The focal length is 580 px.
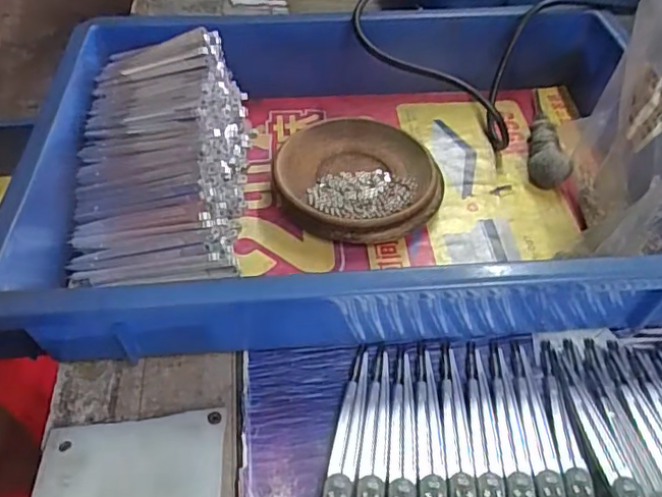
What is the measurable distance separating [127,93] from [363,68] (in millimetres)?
205

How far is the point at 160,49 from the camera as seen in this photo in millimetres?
431

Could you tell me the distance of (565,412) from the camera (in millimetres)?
318

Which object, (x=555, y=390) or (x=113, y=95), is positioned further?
(x=113, y=95)

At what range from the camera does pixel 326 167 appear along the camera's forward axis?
0.425 meters

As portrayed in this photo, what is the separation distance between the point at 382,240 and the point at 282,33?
0.195 m

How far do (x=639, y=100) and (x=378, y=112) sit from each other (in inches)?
8.11

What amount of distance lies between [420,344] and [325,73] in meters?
0.276

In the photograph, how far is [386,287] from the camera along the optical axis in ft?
0.944

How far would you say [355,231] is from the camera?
1.246 ft

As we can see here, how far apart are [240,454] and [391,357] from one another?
104 millimetres

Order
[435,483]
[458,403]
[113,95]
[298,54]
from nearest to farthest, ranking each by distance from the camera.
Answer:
[435,483]
[458,403]
[113,95]
[298,54]

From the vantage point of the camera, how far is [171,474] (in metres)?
0.294

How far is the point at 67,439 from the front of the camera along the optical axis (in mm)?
305

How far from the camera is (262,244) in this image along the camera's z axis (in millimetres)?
398

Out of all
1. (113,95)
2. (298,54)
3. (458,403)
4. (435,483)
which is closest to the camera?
(435,483)

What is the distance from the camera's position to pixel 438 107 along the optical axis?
50.2cm

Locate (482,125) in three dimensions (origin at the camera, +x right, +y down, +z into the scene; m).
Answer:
(0.127, -0.103, 0.484)

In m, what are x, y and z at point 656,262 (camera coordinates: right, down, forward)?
(0.167, 0.007, 0.295)

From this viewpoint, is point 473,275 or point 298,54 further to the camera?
point 298,54

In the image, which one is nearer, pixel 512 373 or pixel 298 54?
pixel 512 373

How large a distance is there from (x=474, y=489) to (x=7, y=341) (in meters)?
0.403

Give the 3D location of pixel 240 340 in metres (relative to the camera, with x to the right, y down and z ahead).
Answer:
(-0.053, 0.054, 0.336)
